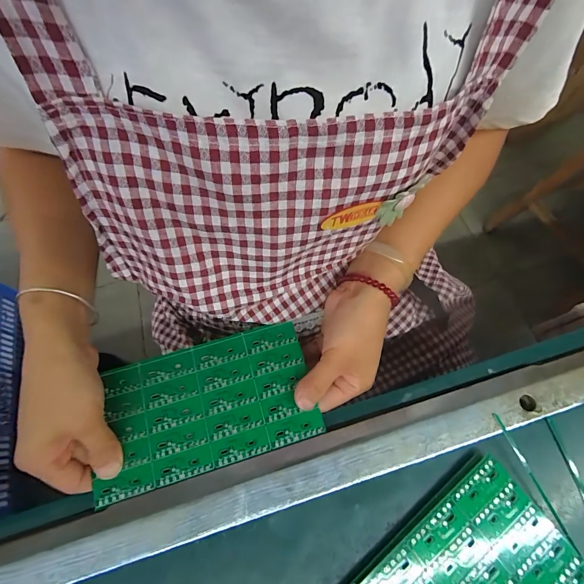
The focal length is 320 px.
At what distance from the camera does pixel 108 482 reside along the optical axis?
0.26 m

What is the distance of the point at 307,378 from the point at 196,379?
0.326 ft

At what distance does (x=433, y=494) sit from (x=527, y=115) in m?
0.31

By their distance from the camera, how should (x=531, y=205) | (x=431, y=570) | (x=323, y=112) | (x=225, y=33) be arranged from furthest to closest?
(x=531, y=205) > (x=431, y=570) > (x=323, y=112) > (x=225, y=33)

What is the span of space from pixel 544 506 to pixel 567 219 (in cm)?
129.3

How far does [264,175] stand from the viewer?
17.4 centimetres

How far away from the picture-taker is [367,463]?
0.26m

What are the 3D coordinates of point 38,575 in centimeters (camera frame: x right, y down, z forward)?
(-18.1, 20.3, 23.1)

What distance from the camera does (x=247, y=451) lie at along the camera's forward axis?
267 millimetres

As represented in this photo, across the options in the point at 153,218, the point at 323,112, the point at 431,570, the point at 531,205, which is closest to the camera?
the point at 323,112

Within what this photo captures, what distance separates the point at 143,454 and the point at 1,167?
0.974 feet

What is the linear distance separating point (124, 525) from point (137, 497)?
1.9 centimetres

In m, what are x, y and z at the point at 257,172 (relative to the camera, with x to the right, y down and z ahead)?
(-0.019, -0.064, 0.172)

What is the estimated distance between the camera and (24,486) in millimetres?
798

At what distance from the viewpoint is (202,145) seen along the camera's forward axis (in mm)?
162

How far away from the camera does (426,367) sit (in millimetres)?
413

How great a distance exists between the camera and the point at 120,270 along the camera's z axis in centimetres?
24.7

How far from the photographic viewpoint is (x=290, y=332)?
11.91 inches

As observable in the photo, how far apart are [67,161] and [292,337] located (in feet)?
0.69

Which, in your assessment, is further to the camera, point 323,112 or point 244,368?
point 244,368

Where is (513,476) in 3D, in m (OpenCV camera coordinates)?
(0.174, 0.145, 0.253)

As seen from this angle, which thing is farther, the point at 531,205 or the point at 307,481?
the point at 531,205

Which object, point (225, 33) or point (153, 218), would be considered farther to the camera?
point (153, 218)
